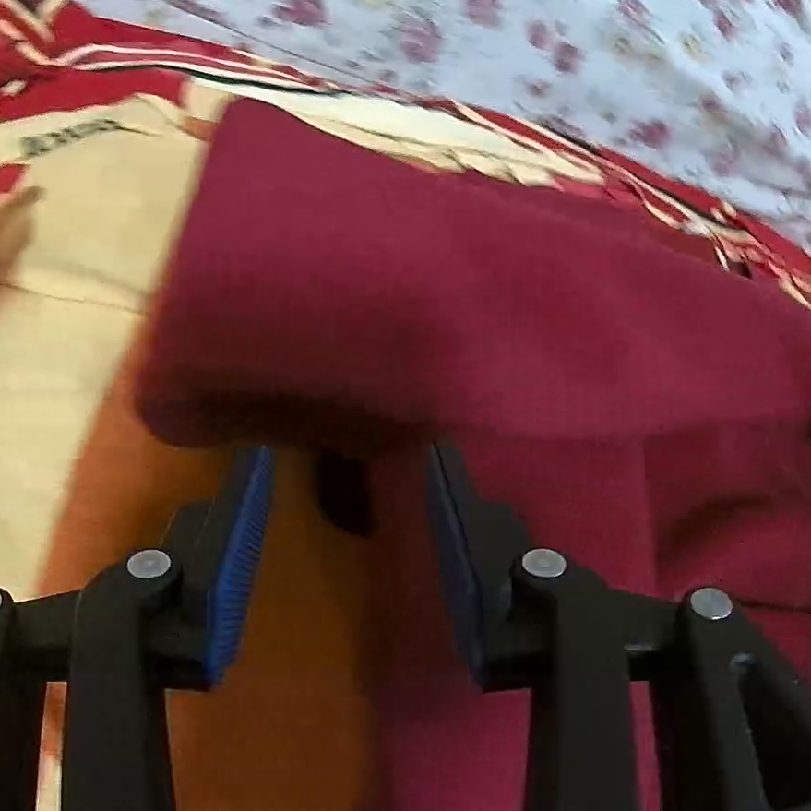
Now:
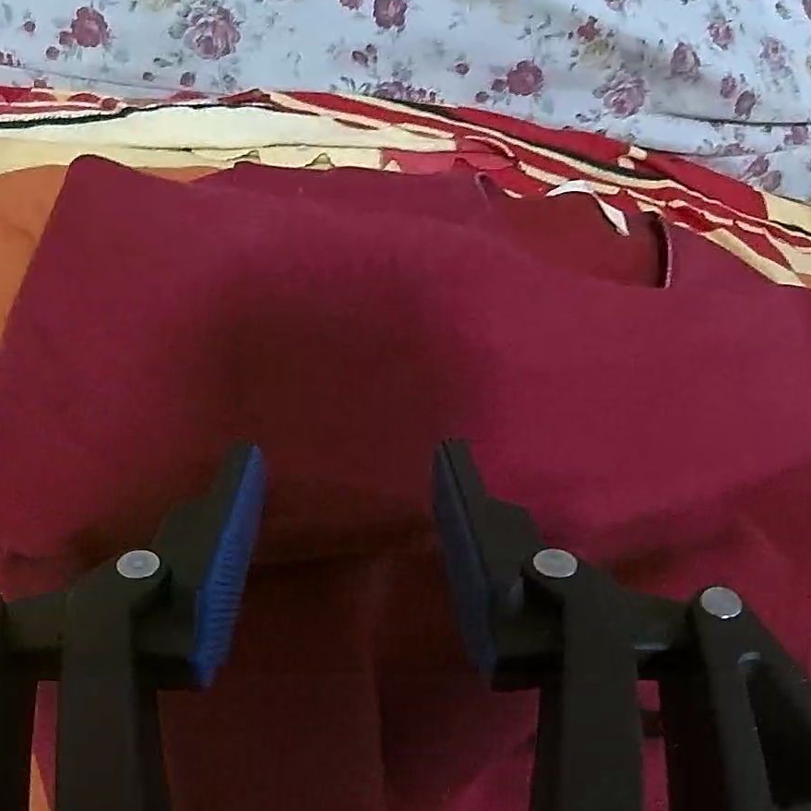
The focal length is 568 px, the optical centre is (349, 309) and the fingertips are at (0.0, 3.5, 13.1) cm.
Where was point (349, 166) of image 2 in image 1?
[524, 179]
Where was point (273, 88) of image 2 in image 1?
[460, 100]
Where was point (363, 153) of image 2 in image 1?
[533, 170]
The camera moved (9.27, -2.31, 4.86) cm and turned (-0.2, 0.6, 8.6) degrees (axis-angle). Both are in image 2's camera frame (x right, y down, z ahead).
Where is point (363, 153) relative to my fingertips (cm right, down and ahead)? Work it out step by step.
In image 1: (533, 170)
Lens distortion: too large to triangulate
Depth by eye ≈ 29.0 cm
Right of the camera ≈ 0.7 cm
Down from the camera ≈ -8.2 cm
From the fingertips = (right, down, depth) - fingertips = (0.7, -8.2, 29.0) - (0.0, 3.5, 13.1) = (0.7, -11.7, 15.9) cm
Between the fingers? no
